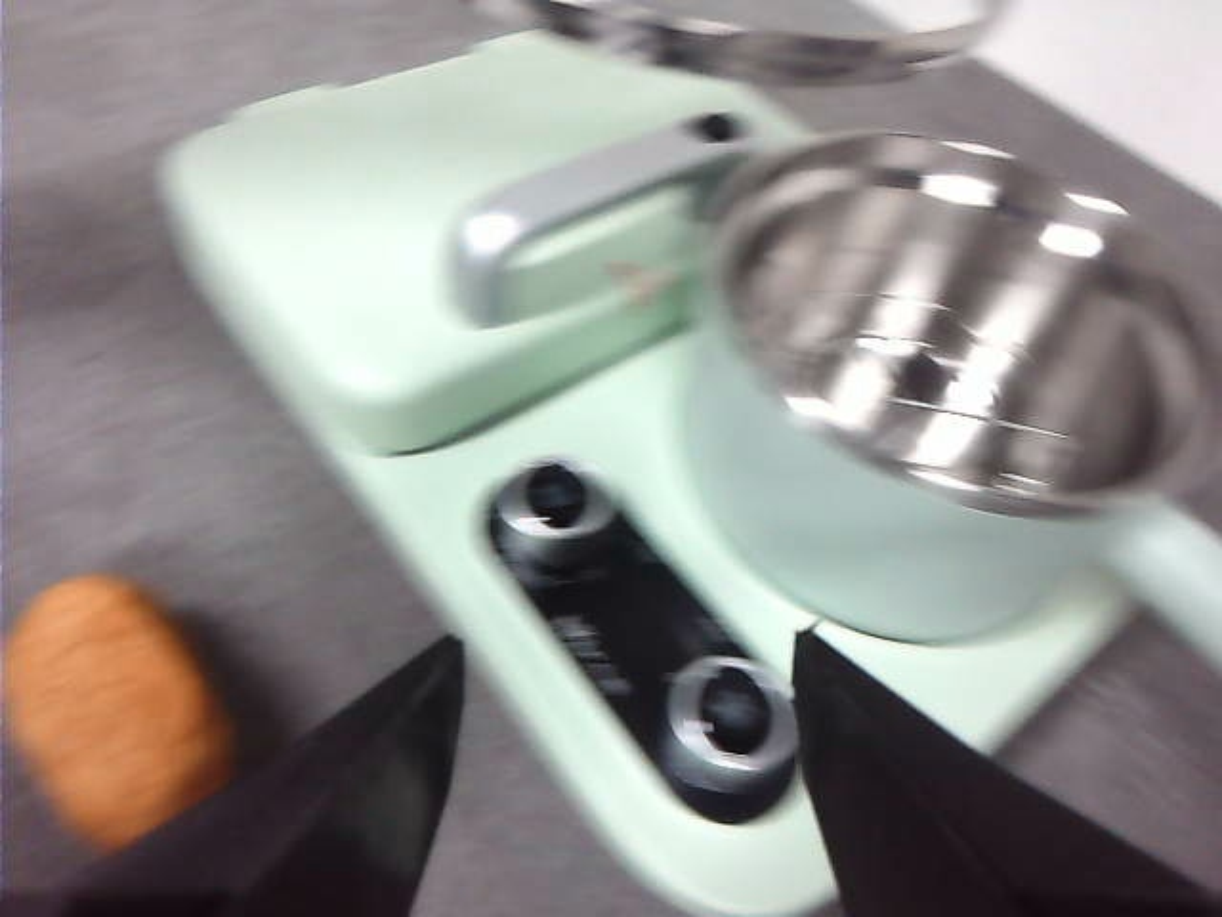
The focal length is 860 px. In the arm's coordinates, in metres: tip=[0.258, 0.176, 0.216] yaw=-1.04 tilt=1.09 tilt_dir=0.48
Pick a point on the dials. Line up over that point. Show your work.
Dials: at (642, 650)
Where the gripper would land: below the picture
Error right in the picture ≈ 0.018 m
Error up in the picture ≈ 0.073 m
Picture right, in the arm's axes = (cos(yaw), sin(yaw)) = (cos(-1.04), sin(-1.04)) = (0.506, -0.862)
Picture up, in the arm's axes = (-sin(yaw), cos(yaw)) = (0.862, 0.506)
Move = error right · picture right + error up · picture up = 0.018 · (0.506, -0.862) + 0.073 · (0.862, 0.506) = (0.072, 0.021) m
Goal = tip + move = (0.258, 0.176) + (0.072, 0.021) = (0.330, 0.197) m
Distance to move = √(0.072² + 0.021²) = 0.075 m
Lined up already (within 0.02 m)? 0.075 ≥ 0.02, so no
